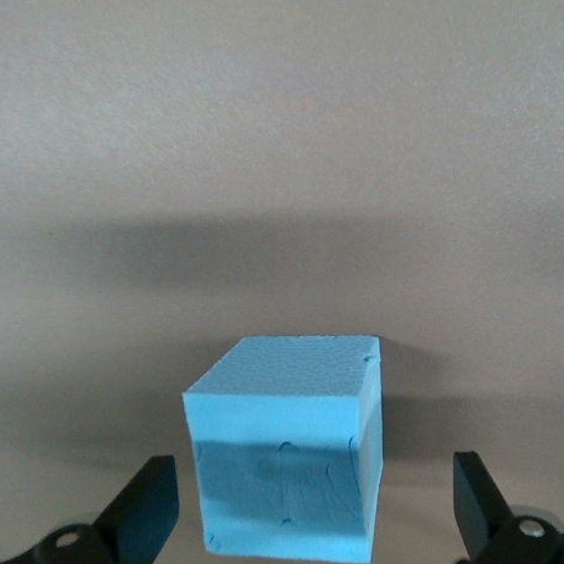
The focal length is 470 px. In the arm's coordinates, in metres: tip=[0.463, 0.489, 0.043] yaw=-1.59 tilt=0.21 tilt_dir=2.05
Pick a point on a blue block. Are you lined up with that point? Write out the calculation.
Blue block: pixel (284, 414)
Spot straight below the gripper: (316, 465)
Error right in the image ≈ -0.004 m
Error up in the image ≈ 0.030 m
Image right, in the arm's axes = (cos(yaw), sin(yaw)) = (cos(-1.59), sin(-1.59)) = (-0.019, -1.000)
Image up, in the arm's axes = (-sin(yaw), cos(yaw)) = (1.000, -0.019)
Move = error right * image right + error up * image up = -0.004 * (-0.019, -1.000) + 0.030 * (1.000, -0.019) = (0.030, 0.003) m
Target = tip + move = (0.463, 0.489) + (0.030, 0.003) = (0.493, 0.492) m
Distance to move = sqrt(0.030^2 + 0.003^2) = 0.030 m
Lined up (within 0.02 m)? 0.030 >= 0.02, so no
